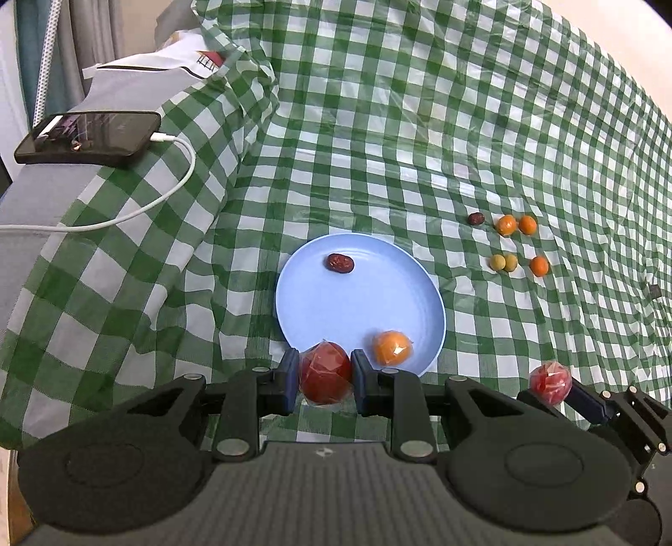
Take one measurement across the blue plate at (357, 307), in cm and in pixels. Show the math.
Actual span ~ 19.8 cm
Edge pixels: (277, 280), (446, 318)
Span in pixels = sqrt((446 - 277)**2 + (318 - 280)**2) = 173 px
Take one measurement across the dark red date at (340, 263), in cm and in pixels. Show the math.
Actual span ~ 3.5 cm
Edge pixels: (325, 259), (354, 267)
Span in pixels = sqrt((354 - 325)**2 + (267 - 259)**2) = 30 px
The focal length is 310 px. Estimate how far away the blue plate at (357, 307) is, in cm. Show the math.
Distance from the camera = focal length * actual span / span in pixels = 310 * 19.8 / 173 = 35.5 cm
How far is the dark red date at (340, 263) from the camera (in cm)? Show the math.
Distance from the camera = focal length * actual span / span in pixels = 310 * 3.5 / 30 = 36.2 cm
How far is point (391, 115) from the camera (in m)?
0.522
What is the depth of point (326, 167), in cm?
48.6
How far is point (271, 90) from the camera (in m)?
0.450
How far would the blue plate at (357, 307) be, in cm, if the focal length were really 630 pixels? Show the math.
Distance from the camera = focal length * actual span / span in pixels = 630 * 19.8 / 173 = 72.1 cm
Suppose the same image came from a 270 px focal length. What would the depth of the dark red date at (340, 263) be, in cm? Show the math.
Distance from the camera = focal length * actual span / span in pixels = 270 * 3.5 / 30 = 31.5 cm
